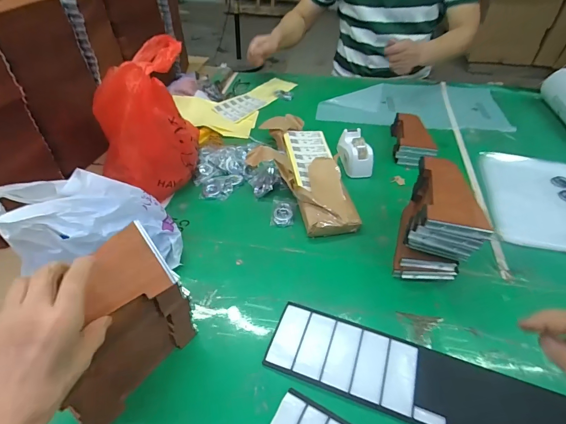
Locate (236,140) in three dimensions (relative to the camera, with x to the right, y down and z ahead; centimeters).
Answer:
(-11.3, -17.4, 82.4)

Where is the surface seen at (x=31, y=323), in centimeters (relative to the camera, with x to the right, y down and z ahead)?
(-17.9, 8.0, 24.1)

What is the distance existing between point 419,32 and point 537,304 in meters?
0.905

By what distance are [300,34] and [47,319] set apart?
1214 millimetres

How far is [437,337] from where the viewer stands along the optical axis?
1.531 ft

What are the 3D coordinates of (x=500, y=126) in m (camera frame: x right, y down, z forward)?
(0.561, -0.222, 0.875)

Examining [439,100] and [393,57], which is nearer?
[393,57]

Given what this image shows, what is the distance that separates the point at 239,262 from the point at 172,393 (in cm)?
20.9

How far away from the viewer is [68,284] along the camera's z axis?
0.886 feet

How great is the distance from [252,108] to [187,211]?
16.87 inches

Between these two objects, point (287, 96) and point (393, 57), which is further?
point (287, 96)

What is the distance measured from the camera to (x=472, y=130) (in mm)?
864

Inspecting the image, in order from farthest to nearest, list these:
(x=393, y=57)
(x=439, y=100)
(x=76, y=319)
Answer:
(x=439, y=100) > (x=393, y=57) > (x=76, y=319)

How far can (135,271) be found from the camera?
0.336m

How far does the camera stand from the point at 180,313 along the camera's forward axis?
41.1 cm

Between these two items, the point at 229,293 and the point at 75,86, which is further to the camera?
the point at 75,86

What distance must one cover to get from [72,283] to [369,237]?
459 mm

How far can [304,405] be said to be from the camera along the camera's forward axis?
40.4 centimetres

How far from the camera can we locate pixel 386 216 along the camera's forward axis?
63.4 cm

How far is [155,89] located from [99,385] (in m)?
0.398

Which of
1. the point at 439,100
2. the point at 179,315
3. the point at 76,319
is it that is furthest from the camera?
the point at 439,100

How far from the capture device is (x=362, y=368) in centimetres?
43.3

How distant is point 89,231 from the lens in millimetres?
421
